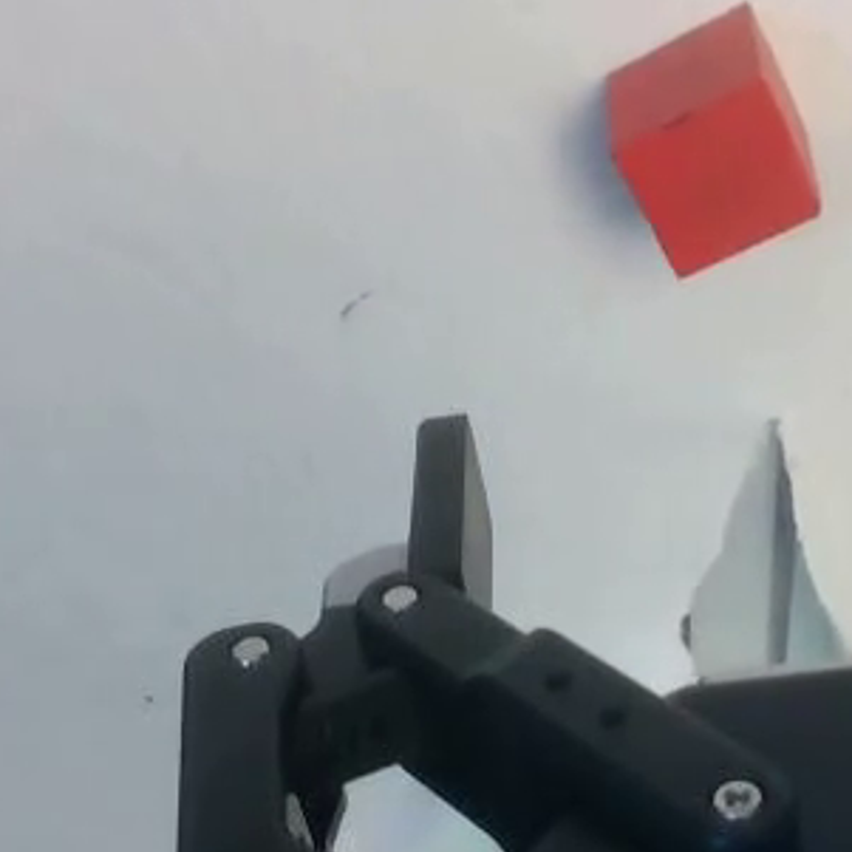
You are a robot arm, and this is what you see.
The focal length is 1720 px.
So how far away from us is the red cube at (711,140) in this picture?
About 49.8 centimeters.
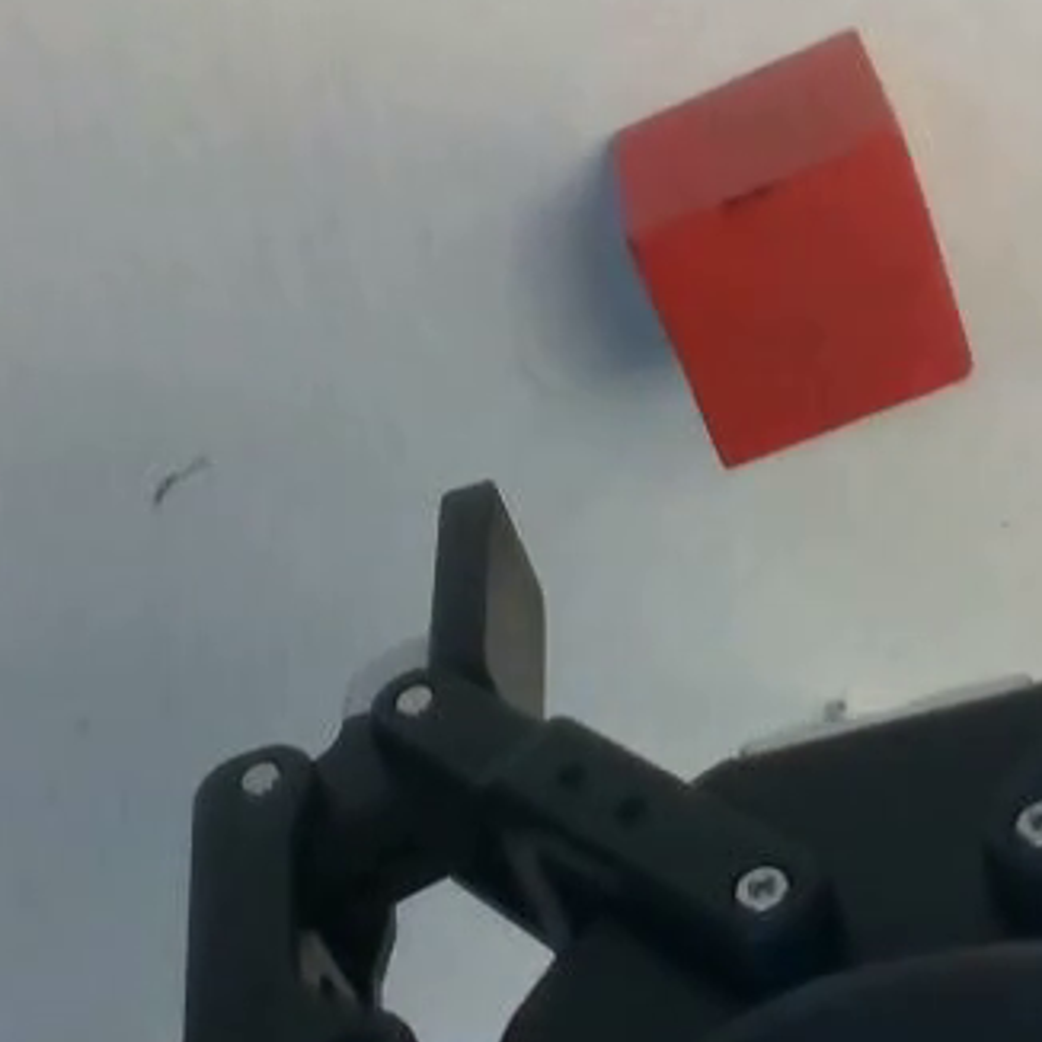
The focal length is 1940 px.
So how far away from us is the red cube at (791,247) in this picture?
About 33.0 centimeters.
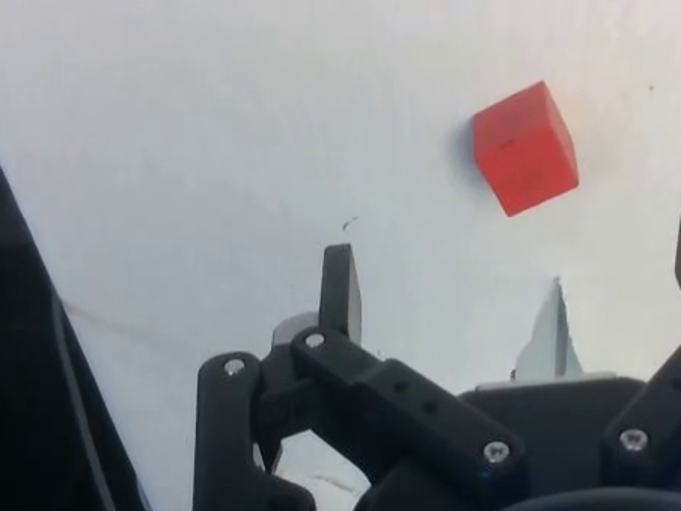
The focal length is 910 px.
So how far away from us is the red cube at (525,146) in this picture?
About 53.5 centimeters.
